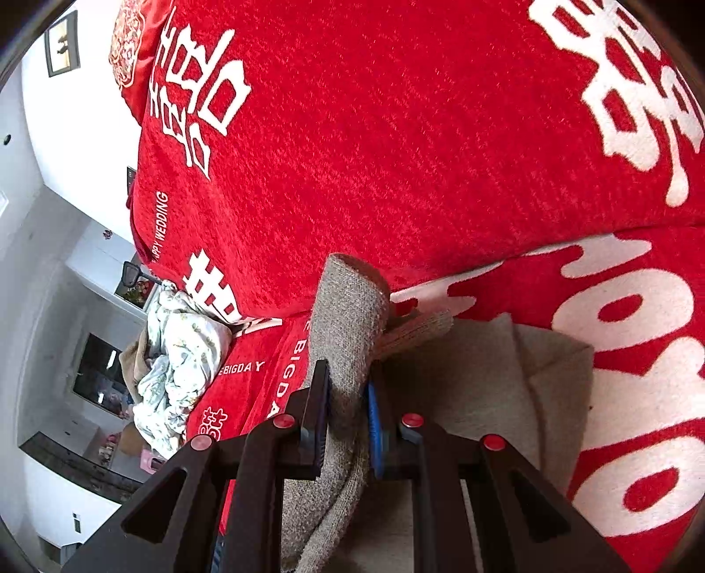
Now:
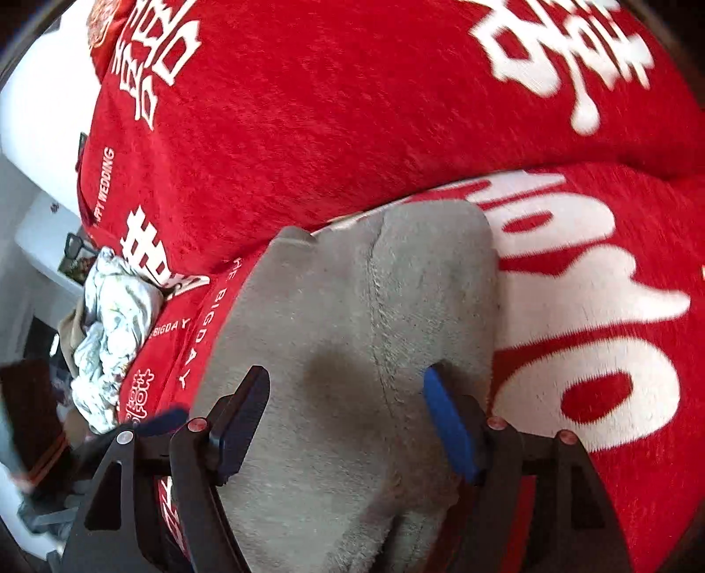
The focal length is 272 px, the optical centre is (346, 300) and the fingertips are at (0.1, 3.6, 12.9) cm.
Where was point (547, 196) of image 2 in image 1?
[637, 273]
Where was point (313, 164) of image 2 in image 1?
[409, 238]
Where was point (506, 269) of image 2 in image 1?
[600, 366]
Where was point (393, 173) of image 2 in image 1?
[492, 248]
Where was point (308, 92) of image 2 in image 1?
[400, 159]
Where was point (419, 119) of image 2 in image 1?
[526, 197]
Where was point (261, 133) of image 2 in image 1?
[346, 200]
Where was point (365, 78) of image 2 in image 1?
[467, 147]
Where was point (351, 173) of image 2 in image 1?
[450, 249]
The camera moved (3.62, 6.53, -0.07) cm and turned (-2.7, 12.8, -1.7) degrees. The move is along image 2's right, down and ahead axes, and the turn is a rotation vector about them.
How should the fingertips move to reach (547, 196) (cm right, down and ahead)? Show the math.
Same point in image 1: (637, 273)
Lens distortion: too large to triangulate
Estimated depth: about 16.9 cm
Right of the camera: about 16.9 cm
Down from the camera: about -8.8 cm
Offset = (right, down, depth) - fingertips = (16.9, -8.8, 16.9) - (0.1, 3.6, 12.9) = (16.8, -12.4, 4.0) cm
Would the fingertips close on that exact spot? no
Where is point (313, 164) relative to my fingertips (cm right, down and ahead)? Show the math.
Same point in image 1: (409, 238)
Lens distortion: too large to triangulate
Estimated depth: about 23.3 cm
Right of the camera: about -3.0 cm
Down from the camera: about -12.9 cm
Offset = (right, down, depth) - fingertips = (-3.0, -12.9, 23.3) - (0.1, 3.6, 12.9) = (-3.1, -16.5, 10.4) cm
Would the fingertips close on that exact spot? no
